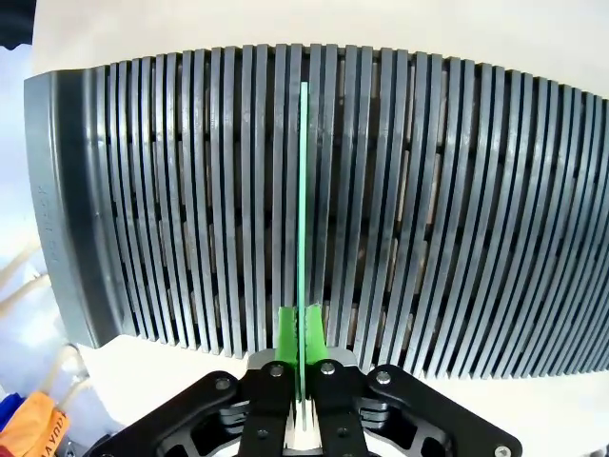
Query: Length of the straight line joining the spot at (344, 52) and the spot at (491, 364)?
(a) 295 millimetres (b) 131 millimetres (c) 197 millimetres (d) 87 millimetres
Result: c
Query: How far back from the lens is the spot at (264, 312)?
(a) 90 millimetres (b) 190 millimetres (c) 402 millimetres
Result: b
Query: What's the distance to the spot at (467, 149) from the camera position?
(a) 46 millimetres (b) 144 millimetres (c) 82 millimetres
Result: b
